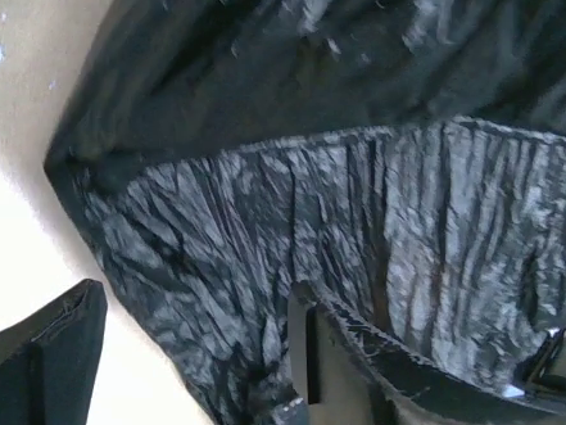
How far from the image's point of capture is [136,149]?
21.3 centimetres

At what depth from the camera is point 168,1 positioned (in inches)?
7.58

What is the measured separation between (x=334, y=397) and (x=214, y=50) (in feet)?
0.505

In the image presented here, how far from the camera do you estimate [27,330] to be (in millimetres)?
102

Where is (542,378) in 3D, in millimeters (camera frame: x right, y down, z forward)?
(223, 143, 501)

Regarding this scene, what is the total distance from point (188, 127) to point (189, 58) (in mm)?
28

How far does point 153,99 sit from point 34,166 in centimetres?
5.1

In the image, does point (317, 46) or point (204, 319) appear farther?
point (204, 319)

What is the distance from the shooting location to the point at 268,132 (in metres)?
0.237

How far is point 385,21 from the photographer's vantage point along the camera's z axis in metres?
0.235

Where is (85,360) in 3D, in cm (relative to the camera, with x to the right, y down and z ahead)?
(-4.4, 3.3, 12.1)

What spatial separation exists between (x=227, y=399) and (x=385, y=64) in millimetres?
196

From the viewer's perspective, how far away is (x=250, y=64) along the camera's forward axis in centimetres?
22.0

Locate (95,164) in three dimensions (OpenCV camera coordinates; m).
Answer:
(-0.073, -0.019, 0.209)

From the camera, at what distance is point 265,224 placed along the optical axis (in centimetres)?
25.7

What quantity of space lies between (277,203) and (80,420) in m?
0.151

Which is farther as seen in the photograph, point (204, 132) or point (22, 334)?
point (204, 132)

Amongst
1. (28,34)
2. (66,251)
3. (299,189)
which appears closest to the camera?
(28,34)

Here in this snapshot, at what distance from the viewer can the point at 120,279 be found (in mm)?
236

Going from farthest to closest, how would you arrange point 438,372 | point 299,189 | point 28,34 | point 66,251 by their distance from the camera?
point 299,189 > point 66,251 > point 28,34 > point 438,372

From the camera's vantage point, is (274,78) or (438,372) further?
(274,78)

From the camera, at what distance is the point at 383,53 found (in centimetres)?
23.6

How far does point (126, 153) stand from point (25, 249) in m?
0.054
